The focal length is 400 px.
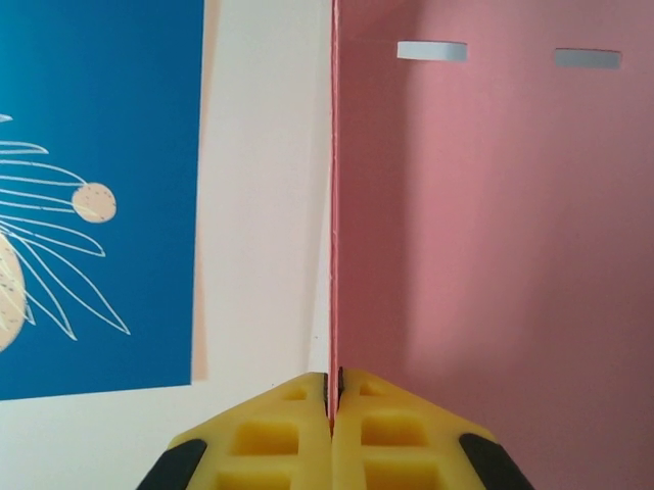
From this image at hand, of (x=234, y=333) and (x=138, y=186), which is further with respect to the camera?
(x=234, y=333)

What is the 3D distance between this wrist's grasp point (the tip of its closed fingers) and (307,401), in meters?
0.02

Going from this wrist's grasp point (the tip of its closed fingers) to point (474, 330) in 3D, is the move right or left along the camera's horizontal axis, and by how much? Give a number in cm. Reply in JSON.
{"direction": "right", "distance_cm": 4.1}

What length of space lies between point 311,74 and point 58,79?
0.22 meters

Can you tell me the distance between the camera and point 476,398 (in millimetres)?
117

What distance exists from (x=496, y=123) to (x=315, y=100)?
0.31 metres

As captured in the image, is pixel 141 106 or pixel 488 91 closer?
pixel 488 91

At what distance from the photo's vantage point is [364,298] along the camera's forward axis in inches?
4.70

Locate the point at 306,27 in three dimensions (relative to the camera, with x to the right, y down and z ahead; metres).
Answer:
(-0.021, -0.208, 0.381)

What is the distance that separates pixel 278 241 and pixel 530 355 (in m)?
0.33

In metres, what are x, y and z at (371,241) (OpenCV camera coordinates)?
(0.013, -0.001, 0.120)

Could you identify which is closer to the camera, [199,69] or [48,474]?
[199,69]

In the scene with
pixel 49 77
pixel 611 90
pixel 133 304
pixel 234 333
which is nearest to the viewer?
pixel 611 90

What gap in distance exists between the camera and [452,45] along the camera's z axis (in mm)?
121

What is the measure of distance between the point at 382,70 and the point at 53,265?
36.7 centimetres

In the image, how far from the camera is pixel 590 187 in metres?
0.12

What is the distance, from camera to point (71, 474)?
0.41 metres

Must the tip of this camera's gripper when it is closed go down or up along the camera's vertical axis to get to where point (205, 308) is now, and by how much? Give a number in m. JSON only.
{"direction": "down", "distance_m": 0.032}

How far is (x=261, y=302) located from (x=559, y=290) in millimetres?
345

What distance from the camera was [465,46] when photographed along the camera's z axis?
0.12m

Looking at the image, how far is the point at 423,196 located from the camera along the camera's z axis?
119 millimetres

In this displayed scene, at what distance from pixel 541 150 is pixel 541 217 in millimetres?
20

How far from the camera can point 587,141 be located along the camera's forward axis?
0.12 metres

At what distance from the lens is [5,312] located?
14.20 inches

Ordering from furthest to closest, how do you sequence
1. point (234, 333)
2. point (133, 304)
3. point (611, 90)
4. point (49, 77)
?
1. point (234, 333)
2. point (133, 304)
3. point (49, 77)
4. point (611, 90)

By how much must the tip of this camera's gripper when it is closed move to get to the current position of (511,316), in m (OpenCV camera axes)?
(0.052, -0.014, 0.023)

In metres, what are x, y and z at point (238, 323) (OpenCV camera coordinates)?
(-0.094, 0.084, 0.427)
